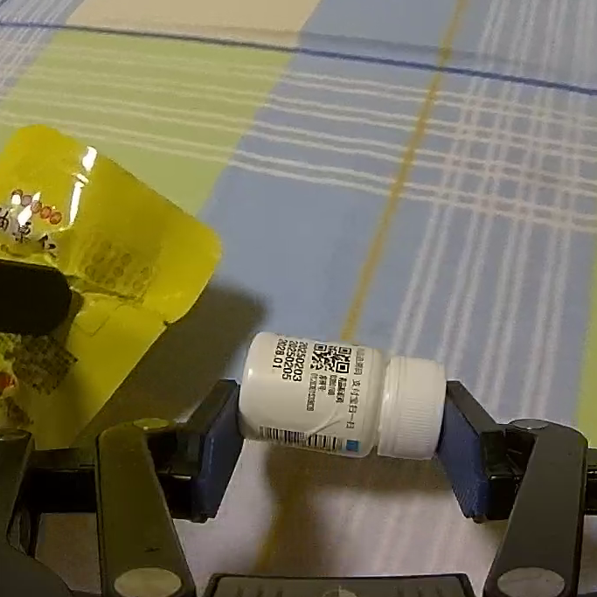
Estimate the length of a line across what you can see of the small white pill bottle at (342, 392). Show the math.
Physical span ≈ 2.4 cm
Endpoints: (334, 453), (349, 344)
Span in pixels = √((349 − 334)² + (453 − 344)²) = 110 px
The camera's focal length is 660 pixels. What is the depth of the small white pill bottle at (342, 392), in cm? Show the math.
Distance from the camera = focal length × physical span / span in pixels = 660 × 2.4 / 110 = 14.4 cm
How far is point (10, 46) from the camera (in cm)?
33.2
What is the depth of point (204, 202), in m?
0.246
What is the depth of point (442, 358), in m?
0.197
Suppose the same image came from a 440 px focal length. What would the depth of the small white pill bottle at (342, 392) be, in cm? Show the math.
Distance from the camera = focal length × physical span / span in pixels = 440 × 2.4 / 110 = 9.6 cm
